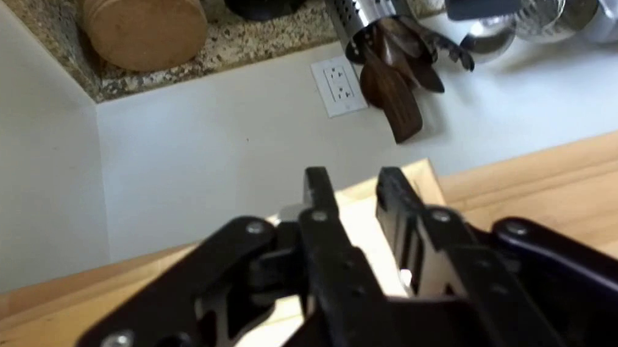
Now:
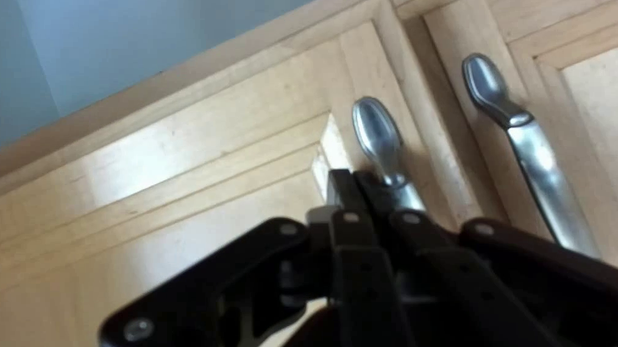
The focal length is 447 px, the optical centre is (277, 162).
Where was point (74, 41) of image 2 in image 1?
[139, 184]
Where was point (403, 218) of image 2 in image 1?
on the gripper
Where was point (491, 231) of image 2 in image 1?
on the gripper
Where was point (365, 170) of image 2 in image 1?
moved
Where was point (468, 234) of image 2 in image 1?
on the gripper
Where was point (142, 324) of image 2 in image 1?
on the gripper
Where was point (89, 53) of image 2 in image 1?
[149, 195]
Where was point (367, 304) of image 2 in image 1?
on the gripper
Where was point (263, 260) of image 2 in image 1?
on the gripper
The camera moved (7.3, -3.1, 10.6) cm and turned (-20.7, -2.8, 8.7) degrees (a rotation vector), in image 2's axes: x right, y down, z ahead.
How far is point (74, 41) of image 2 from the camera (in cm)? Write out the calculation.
Match in image 1: (139, 184)
Lens distortion: small
With the camera's turn undone = (139, 184) rotated by (20.7, 2.8, -8.7) degrees = (150, 39)
Disparity in x = 150 - 74 = 76 px
Pixels from centre = 150 - 277 = -127 px
Depth = (focal length * move right - pixels from centre * move ahead) / disparity = (447 * 7.3 - (-127) * 10.6) / 76 = (3263.1 - (-1346.2)) / 76 = 4609.3 / 76 = 60.6 cm
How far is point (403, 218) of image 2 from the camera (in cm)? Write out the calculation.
Match in image 1: it moves with the camera, so can't triangulate
Depth: about 13.0 cm
